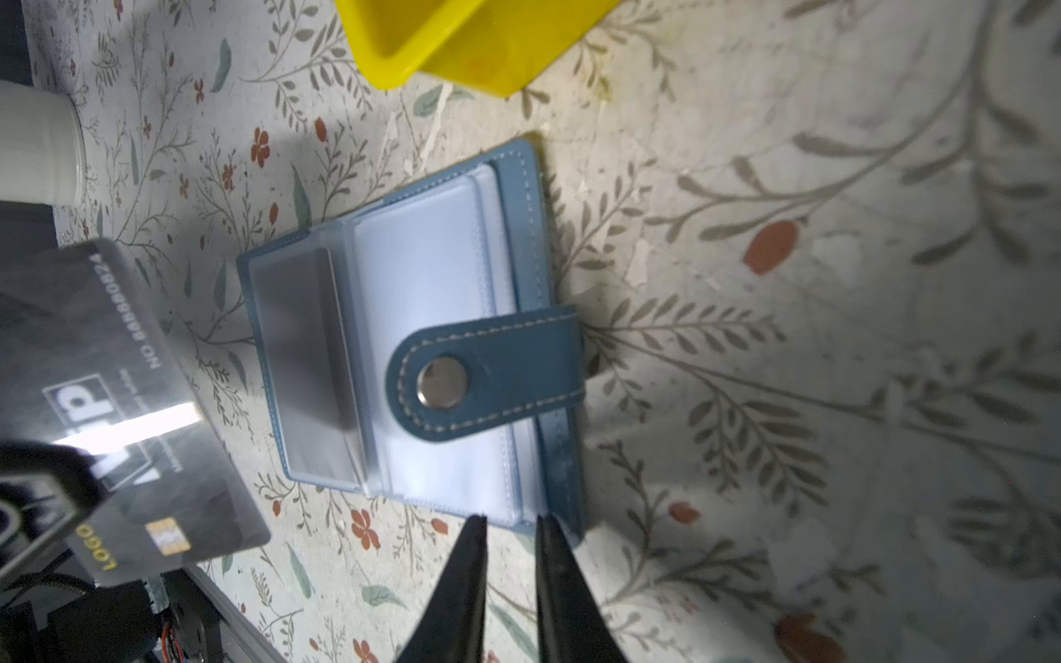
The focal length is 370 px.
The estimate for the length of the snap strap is 4.3 cm.
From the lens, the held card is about 9.3 cm away.
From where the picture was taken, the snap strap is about 7.6 cm away.
